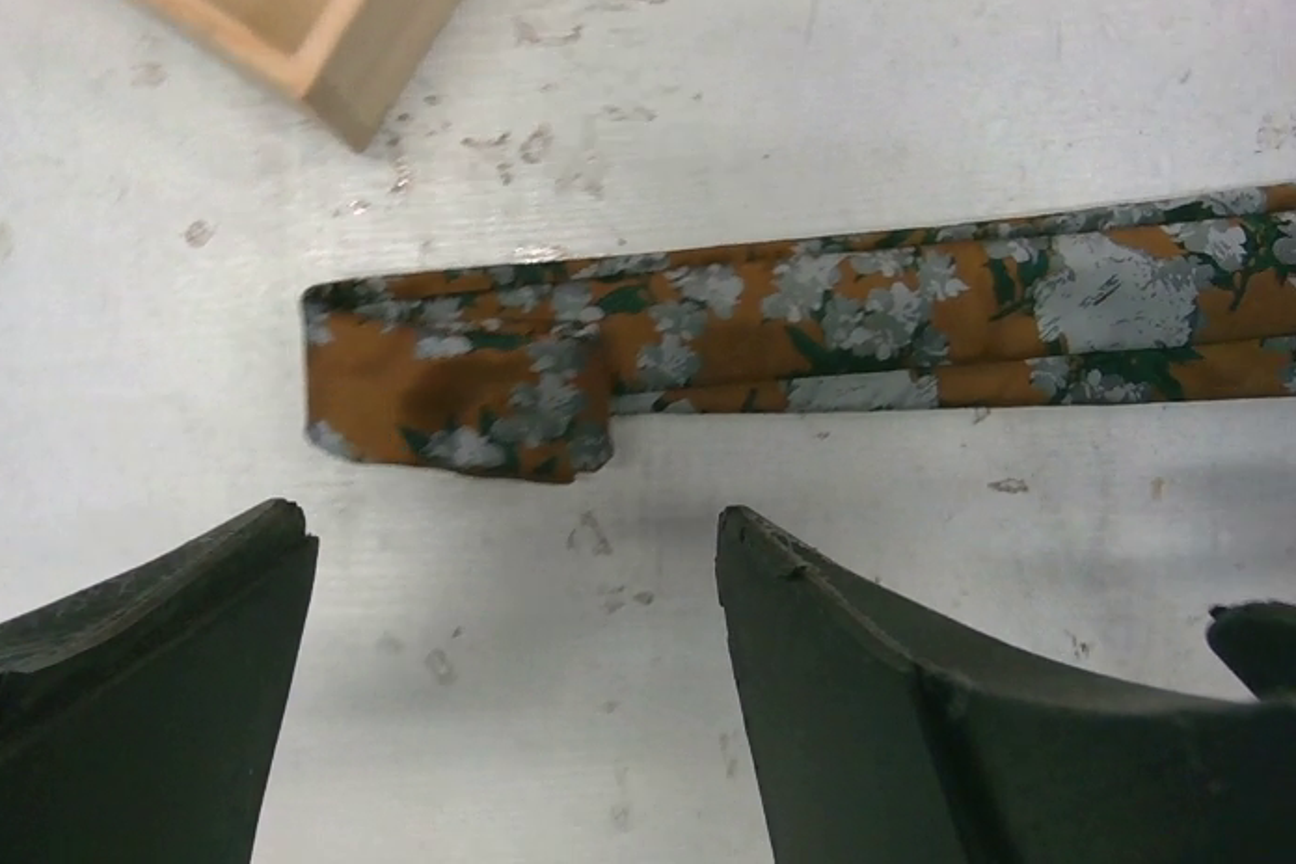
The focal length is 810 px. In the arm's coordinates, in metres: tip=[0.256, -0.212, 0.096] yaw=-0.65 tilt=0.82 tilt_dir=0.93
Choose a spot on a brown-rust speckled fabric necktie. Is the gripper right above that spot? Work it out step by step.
Brown-rust speckled fabric necktie: pixel (1123, 304)
Going straight down, the gripper lands at: (518, 482)
Gap right in the image ~ 0.160 m
Gap up in the image ~ 0.046 m
Image right, in the arm's axes = (cos(yaw), sin(yaw)) = (cos(-0.65), sin(-0.65)) = (0.796, -0.605)
Image up, in the arm's axes = (-sin(yaw), cos(yaw)) = (0.605, 0.796)
Move = gap right * image right + gap up * image up = 0.160 * (0.796, -0.605) + 0.046 * (0.605, 0.796) = (0.155, -0.060) m
Goal = tip + move = (0.256, -0.212) + (0.155, -0.060) = (0.411, -0.272) m
Length of the move = sqrt(0.155**2 + (-0.060)**2) = 0.166 m
Lined up (within 0.02 m)? 0.166 >= 0.02, so no
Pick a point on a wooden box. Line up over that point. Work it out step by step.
Wooden box: pixel (328, 30)
Going straight down, the gripper lands at: (518, 482)
Gap right in the image ~ -0.040 m
Gap up in the image ~ 0.100 m
Image right, in the arm's axes = (cos(yaw), sin(yaw)) = (cos(-0.65), sin(-0.65)) = (0.796, -0.605)
Image up, in the arm's axes = (-sin(yaw), cos(yaw)) = (0.605, 0.796)
Move = gap right * image right + gap up * image up = -0.040 * (0.796, -0.605) + 0.100 * (0.605, 0.796) = (0.029, 0.104) m
Goal = tip + move = (0.256, -0.212) + (0.029, 0.104) = (0.285, -0.108) m
Length of the move = sqrt(0.029**2 + 0.104**2) = 0.108 m
Lined up before the move (within 0.02 m)? 0.108 >= 0.02, so no
